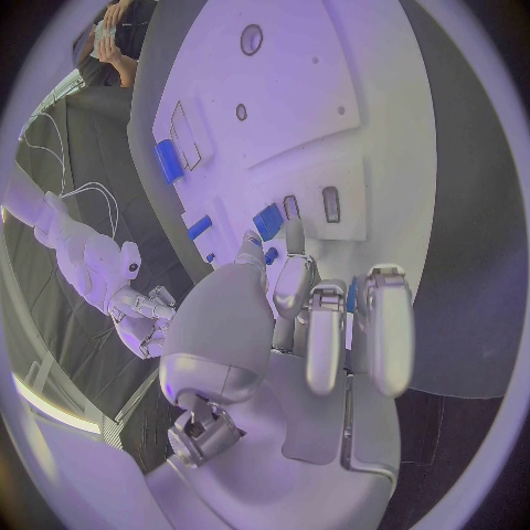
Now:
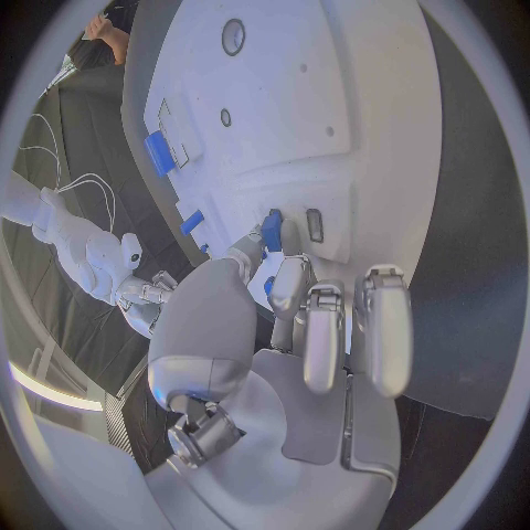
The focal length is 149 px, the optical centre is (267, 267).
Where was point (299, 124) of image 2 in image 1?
[313, 108]
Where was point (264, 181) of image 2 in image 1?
[278, 171]
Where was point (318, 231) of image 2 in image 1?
[335, 210]
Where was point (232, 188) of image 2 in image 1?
[243, 185]
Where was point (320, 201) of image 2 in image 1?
[336, 178]
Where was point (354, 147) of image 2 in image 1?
[362, 124]
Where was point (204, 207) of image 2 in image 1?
[213, 210]
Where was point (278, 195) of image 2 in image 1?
[293, 181]
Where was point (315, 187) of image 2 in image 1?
[329, 165]
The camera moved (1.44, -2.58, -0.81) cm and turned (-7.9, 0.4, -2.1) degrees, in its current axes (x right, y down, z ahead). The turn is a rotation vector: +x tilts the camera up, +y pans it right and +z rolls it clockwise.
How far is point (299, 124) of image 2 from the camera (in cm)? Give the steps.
Match in image 1: (313, 108)
Lens distortion: too large to triangulate
Depth by eye ~ 7.1 cm
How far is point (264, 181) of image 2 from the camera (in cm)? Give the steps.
Match in image 1: (278, 171)
Lens distortion: too large to triangulate
Depth by eye ~ 12.1 cm
